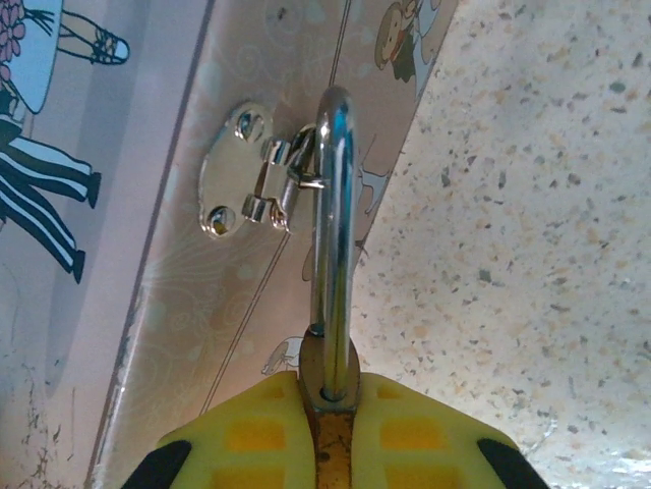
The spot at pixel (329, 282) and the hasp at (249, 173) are 2.4 centimeters apart.
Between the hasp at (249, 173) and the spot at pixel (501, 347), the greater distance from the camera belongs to the spot at pixel (501, 347).
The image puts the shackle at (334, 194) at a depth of 6.6 centimeters.
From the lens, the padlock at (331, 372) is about 7.5 centimeters away.
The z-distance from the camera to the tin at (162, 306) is 7.1 centimeters.
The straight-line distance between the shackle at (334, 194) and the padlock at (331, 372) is 3.3 centimeters.
